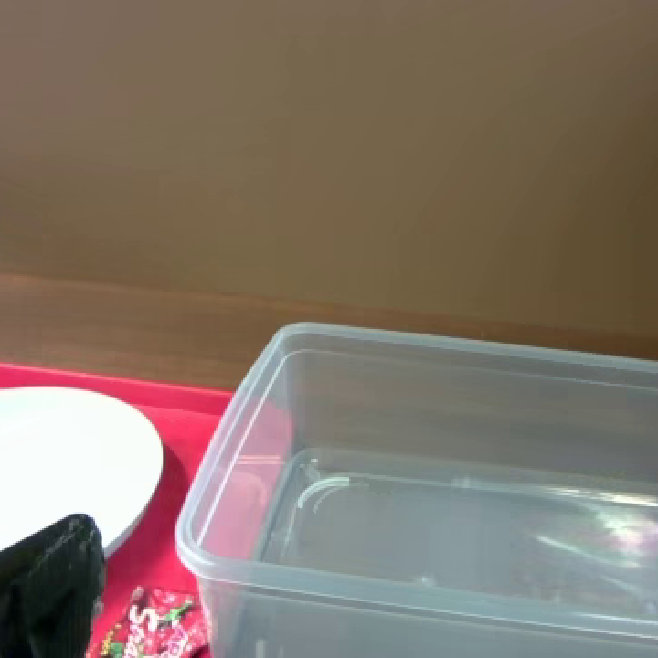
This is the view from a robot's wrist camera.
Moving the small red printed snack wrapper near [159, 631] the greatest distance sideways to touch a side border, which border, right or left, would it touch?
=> right
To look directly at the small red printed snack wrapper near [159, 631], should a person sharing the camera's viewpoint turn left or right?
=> left
